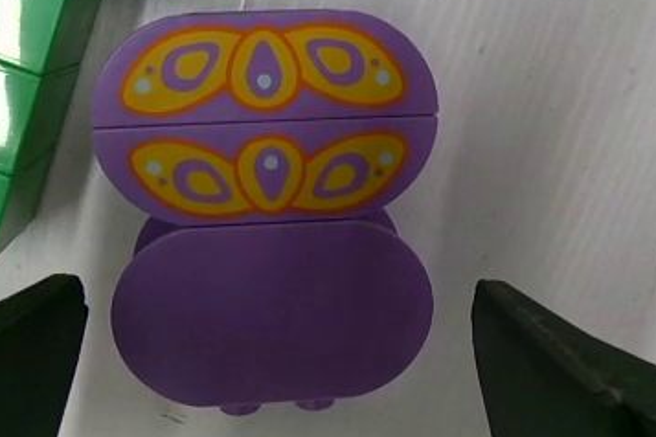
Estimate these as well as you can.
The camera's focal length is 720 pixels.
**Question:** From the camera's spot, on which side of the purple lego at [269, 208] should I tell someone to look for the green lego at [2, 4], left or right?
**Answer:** Left.

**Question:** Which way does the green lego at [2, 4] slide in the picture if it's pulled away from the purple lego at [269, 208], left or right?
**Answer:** Left.

